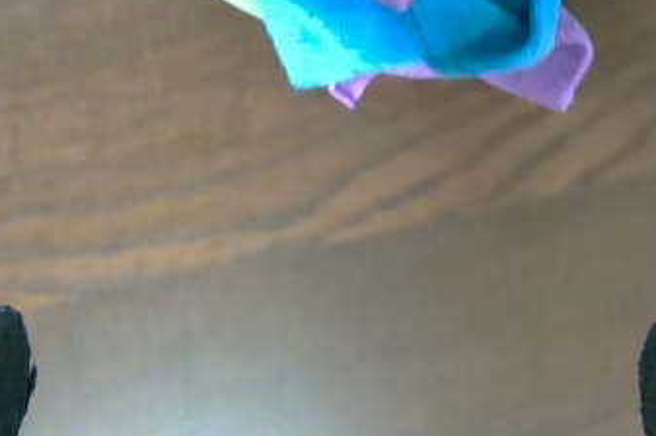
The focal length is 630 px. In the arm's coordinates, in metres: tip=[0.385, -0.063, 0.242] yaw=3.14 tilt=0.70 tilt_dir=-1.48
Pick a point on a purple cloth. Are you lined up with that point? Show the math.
Purple cloth: at (544, 84)
Spot straight below the gripper: (366, 326)
Error right in the image ≈ 0.092 m
Error up in the image ≈ 0.118 m
Image right, in the arm's axes = (cos(yaw), sin(yaw)) = (cos(3.14), sin(3.14)) = (-1.000, 0.002)
Image up, in the arm's axes = (-sin(yaw), cos(yaw)) = (-0.002, -1.000)
Move = error right × image right + error up × image up = 0.092 × (-1.000, 0.002) + 0.118 × (-0.002, -1.000) = (-0.092, -0.118) m
Target = tip + move = (0.385, -0.063) + (-0.092, -0.118) = (0.293, -0.181) m
Distance to move = √((-0.092)² + (-0.118)²) = 0.150 m
Lined up (within 0.02 m)? 0.150 ≥ 0.02, so no
